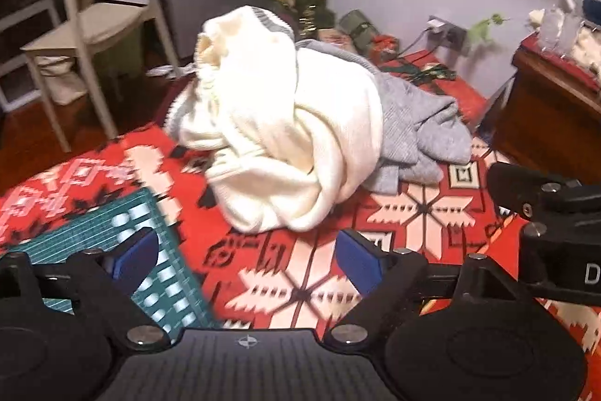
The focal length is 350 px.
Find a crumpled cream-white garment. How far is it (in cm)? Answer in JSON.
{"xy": [287, 135], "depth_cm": 23.5}
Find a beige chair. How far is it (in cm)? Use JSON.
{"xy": [96, 14], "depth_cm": 100.1}
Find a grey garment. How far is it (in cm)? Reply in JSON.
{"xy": [417, 126], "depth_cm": 31.3}
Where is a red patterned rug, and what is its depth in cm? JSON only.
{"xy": [426, 214], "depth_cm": 26.3}
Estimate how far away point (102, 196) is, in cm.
31.9
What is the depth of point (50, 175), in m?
0.347
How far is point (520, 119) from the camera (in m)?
0.550
